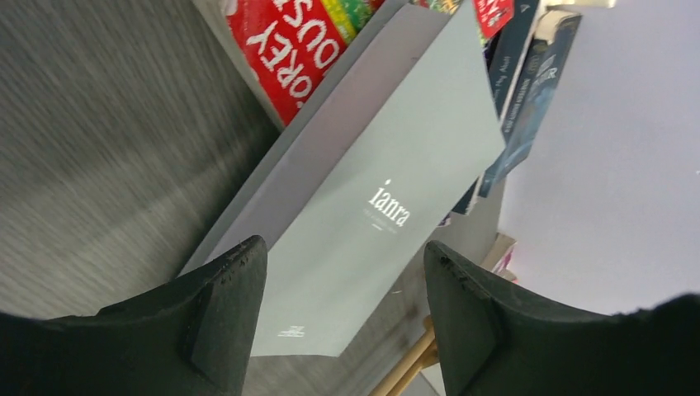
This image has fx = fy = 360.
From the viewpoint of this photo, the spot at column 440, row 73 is 18.4 centimeters away.
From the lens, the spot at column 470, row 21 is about 17.5 centimeters away.
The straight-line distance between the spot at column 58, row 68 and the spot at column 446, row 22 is 15.9 centimeters.
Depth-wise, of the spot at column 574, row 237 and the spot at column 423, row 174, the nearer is the spot at column 423, row 174.
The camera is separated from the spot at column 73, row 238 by 14.8 centimeters.
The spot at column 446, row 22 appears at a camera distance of 16.7 centimeters.
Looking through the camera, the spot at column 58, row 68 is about 12.4 centimeters away.
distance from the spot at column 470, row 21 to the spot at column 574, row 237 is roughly 62.6 centimeters
